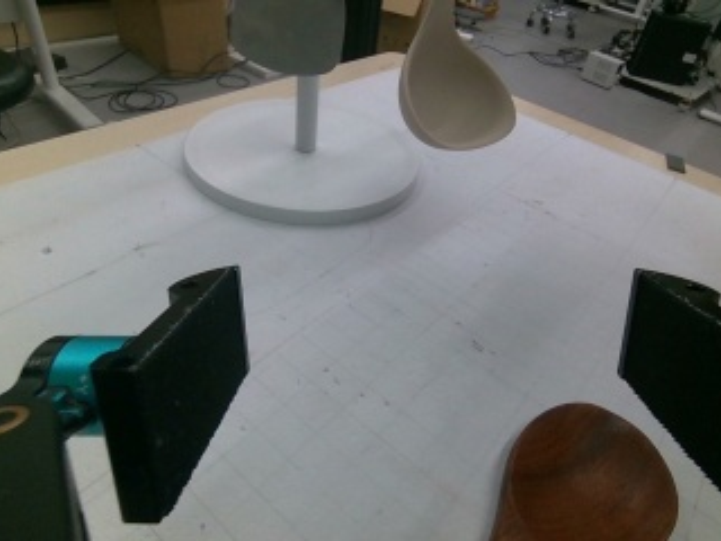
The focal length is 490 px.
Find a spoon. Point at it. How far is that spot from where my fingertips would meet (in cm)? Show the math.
Where the fingertips would meet: pixel (427, 302), depth ≈ 11.4 cm
Spoon: pixel (456, 104), depth ≈ 30.8 cm
Ahead = object depth − fingertip depth = 30.8 − 11.4 = 19.4 cm
Right of the fingertips ≈ 3.5 cm
Down from the fingertips ≈ -11.2 cm
Straight-line distance = √(ahead² + right² + down²) = √(19.4² + 3.5² + (-11.2)²) = 22.7 cm
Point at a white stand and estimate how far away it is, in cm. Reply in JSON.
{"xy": [336, 179], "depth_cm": 41.1}
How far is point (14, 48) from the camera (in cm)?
182.8
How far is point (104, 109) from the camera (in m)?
1.758
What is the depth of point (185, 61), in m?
2.046
